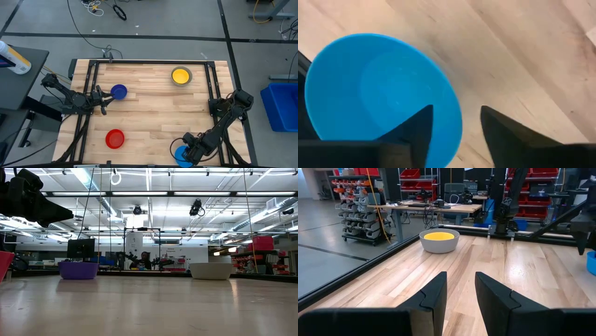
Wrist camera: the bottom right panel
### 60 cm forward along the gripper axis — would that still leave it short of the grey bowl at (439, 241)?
No.

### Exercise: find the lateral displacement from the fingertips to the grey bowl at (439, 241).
Approximately 4 cm to the left.

